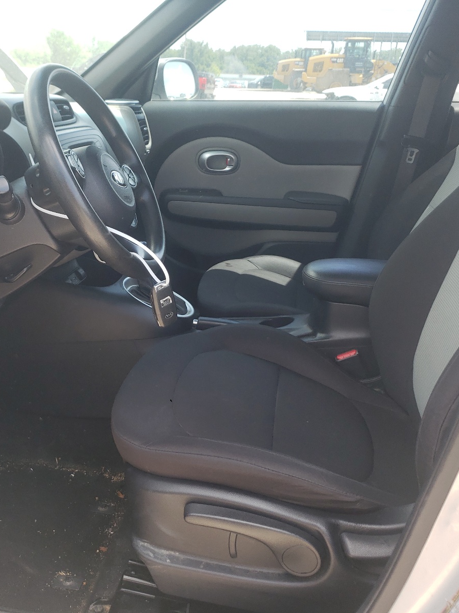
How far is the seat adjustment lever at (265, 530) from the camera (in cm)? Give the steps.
Opposite edges: (188, 503), (320, 567)
Actual span: about 20.7 cm
Apparent span = sqrt((320 - 188)^2 + (567 - 503)^2) = 147 px
Focal length: about 610 px
Distance = focal length * actual span / apparent span = 610 * 20.7 / 147 = 85.9 cm
